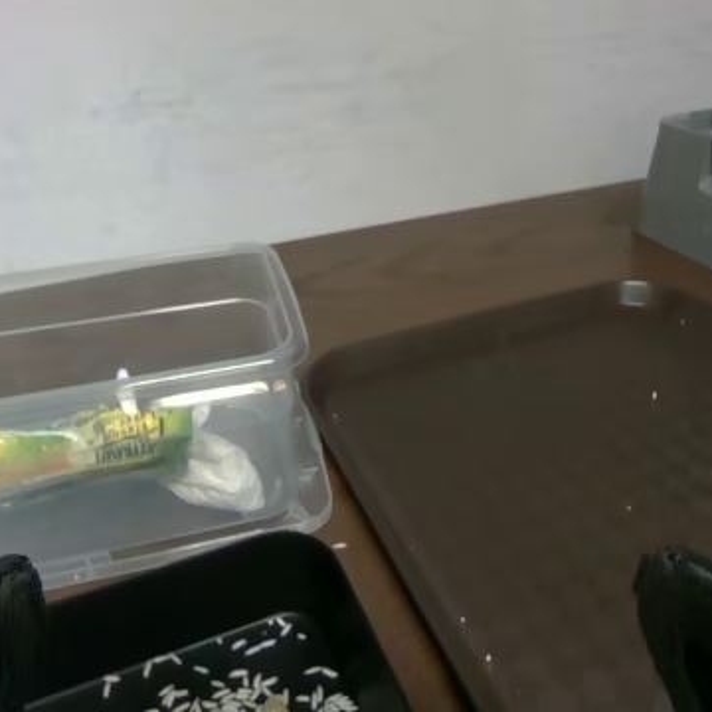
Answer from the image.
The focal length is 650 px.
sideways alignment to the brown tray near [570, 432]:
Right by 13 cm
the brown tray along-axis offset from the fingertips:
24 cm
